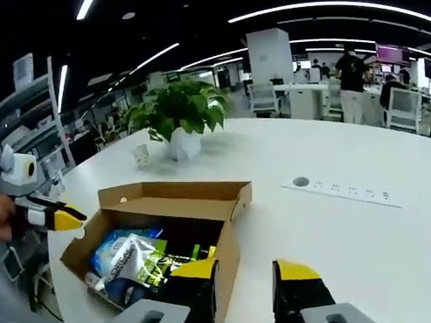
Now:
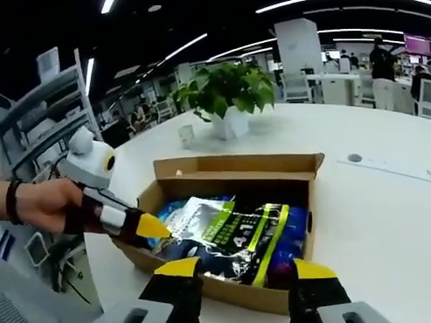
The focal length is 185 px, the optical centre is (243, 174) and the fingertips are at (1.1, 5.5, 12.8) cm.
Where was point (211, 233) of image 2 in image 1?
[144, 273]
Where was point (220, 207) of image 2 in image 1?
[151, 245]
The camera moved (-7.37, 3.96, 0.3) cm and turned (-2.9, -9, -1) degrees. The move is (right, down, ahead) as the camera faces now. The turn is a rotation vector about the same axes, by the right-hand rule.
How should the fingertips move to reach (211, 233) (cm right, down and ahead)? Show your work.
In image 1: (144, 273)
Lens distortion: too large to triangulate
Depth: about 21.5 cm
Right of the camera: about -4.0 cm
Down from the camera: about 7.2 cm
Offset = (right, down, depth) - fingertips = (-4.0, 7.2, 21.5) - (1.1, 5.5, 12.8) = (-5.1, 1.7, 8.7) cm
Would closing now pinch that exact spot? no
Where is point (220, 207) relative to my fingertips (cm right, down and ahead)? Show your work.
In image 1: (151, 245)
Lens distortion: too large to triangulate
Depth: about 25.4 cm
Right of the camera: about -3.2 cm
Down from the camera: about 4.7 cm
Offset = (right, down, depth) - fingertips = (-3.2, 4.7, 25.4) - (1.1, 5.5, 12.8) = (-4.3, -0.8, 12.6) cm
Would closing now pinch that exact spot? no
